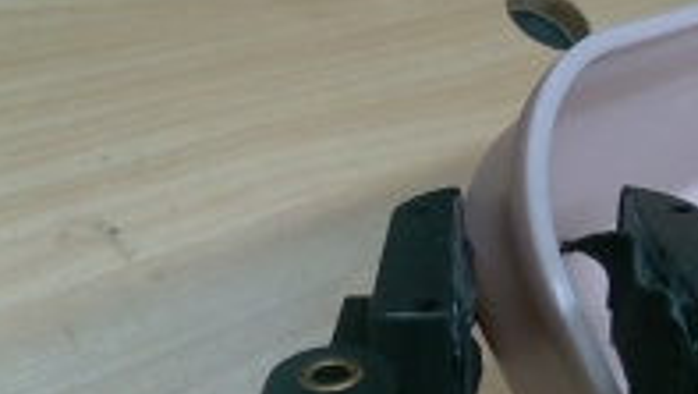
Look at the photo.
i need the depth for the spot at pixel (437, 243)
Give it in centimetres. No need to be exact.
10 cm
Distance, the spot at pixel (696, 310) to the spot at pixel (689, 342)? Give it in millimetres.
4 mm
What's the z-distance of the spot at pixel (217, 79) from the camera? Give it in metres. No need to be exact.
0.32 m
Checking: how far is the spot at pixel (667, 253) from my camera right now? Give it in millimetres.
91 mm
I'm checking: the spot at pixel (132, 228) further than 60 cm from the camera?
nope
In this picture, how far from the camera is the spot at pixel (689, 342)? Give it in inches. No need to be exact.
3 in
